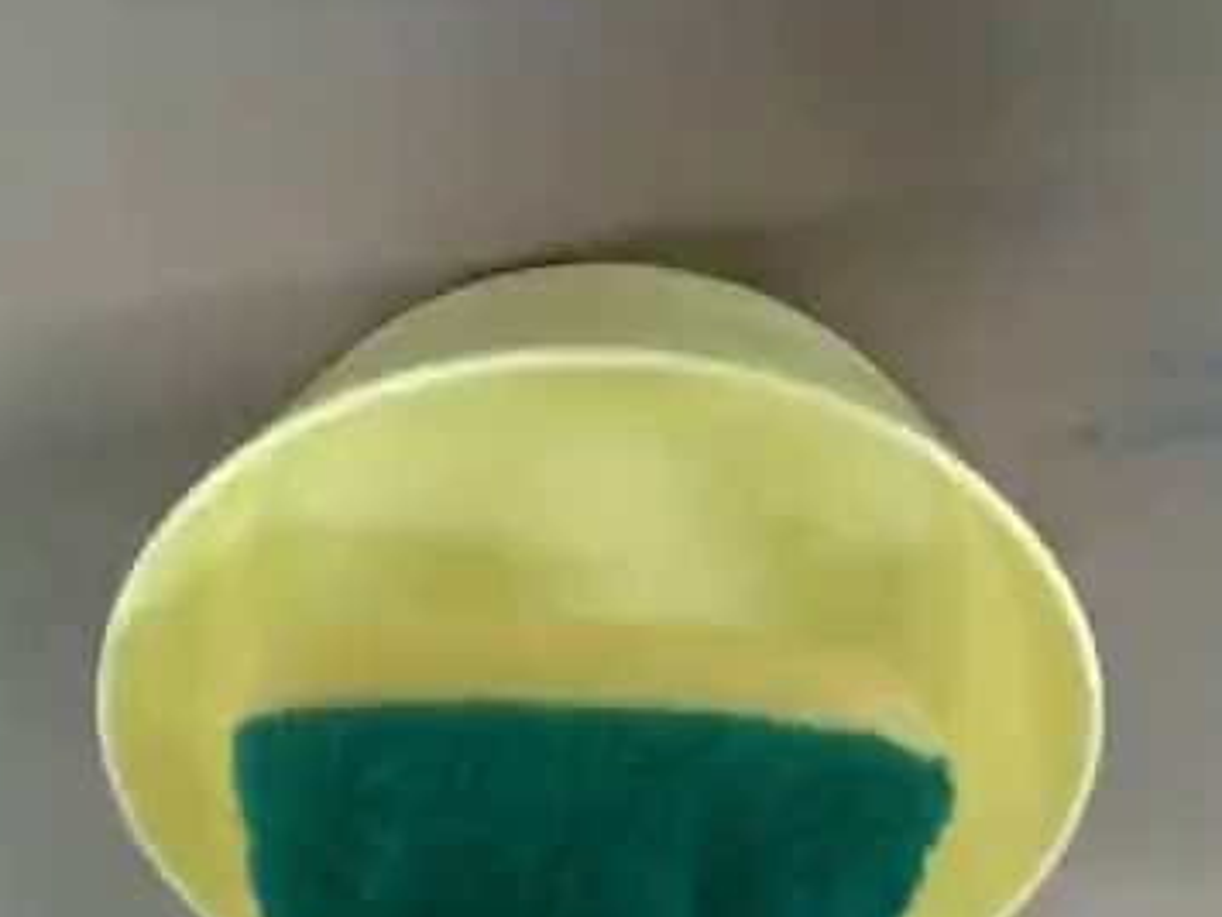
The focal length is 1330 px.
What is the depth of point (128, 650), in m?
0.149
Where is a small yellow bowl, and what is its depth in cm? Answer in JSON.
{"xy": [636, 451], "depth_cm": 17.6}
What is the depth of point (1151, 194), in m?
0.161
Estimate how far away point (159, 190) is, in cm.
15.8
